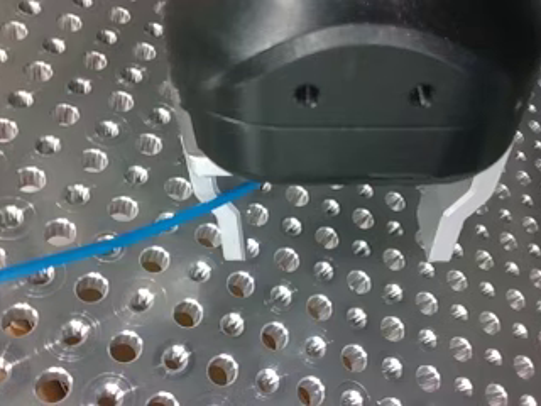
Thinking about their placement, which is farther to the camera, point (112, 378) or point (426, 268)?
point (426, 268)

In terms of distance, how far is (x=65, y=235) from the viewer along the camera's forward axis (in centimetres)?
15.7

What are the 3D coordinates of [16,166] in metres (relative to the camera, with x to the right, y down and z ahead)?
(-0.078, -0.011, 0.163)

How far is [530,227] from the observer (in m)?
0.236

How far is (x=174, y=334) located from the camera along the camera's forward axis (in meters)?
0.152

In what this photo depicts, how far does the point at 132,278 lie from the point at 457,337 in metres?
0.117

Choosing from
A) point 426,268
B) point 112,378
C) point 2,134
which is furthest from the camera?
point 426,268

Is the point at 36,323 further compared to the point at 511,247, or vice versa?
the point at 511,247

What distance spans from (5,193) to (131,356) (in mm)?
61

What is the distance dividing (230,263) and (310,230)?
0.112 ft

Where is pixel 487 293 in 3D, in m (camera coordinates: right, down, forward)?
(0.089, 0.037, 0.205)

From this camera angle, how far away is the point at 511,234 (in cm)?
22.4

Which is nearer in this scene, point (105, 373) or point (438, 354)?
point (105, 373)

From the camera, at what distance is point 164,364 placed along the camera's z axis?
0.481 ft

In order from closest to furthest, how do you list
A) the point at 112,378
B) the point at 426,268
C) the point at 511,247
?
the point at 112,378 < the point at 426,268 < the point at 511,247

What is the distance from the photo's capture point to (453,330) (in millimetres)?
187

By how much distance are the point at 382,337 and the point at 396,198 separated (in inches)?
2.46

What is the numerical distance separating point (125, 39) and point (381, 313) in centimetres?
14.2

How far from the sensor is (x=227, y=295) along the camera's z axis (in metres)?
0.164

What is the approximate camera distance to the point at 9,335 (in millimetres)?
138

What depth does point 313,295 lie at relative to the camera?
0.573 ft

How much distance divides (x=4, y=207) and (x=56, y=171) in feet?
0.063

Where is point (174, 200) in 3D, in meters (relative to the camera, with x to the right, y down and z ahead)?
(-0.032, -0.001, 0.176)
